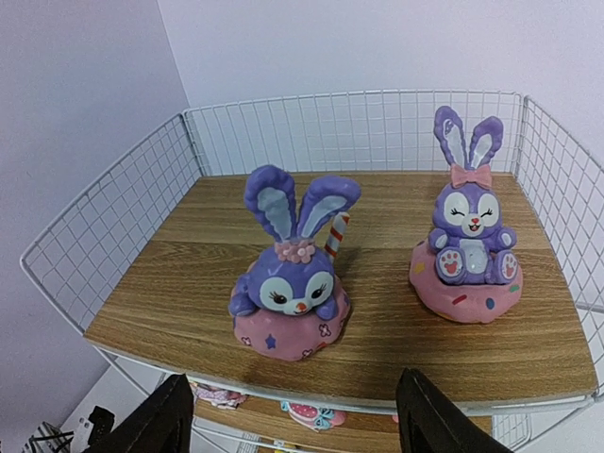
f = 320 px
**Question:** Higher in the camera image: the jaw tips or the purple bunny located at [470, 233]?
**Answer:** In the camera image, the purple bunny located at [470, 233] appears higher than the jaw tips.

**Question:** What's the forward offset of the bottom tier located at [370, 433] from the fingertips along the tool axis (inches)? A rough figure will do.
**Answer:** 3 in.

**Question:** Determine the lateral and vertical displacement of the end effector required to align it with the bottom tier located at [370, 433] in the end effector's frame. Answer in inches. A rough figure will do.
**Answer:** The in-plane displacement from the gripper axis to the bottom tier located at [370, 433] amounts to 3 in right and 7 in down.

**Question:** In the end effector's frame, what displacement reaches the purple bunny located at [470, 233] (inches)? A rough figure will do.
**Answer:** You'd move 3 in right, 1 in up and 2 in forward.

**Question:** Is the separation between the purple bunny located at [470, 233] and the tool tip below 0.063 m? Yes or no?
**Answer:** No

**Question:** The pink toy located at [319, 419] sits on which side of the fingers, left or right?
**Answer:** For the pink toy located at [319, 419], it's right.

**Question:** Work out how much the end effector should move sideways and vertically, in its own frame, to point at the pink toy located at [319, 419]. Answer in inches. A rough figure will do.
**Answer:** To line the gripper up with the pink toy located at [319, 419] in its own frame, it should move 1 in right and 6 in down.

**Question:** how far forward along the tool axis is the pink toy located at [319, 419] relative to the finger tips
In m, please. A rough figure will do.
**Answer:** 0.07 m along the approach axis.

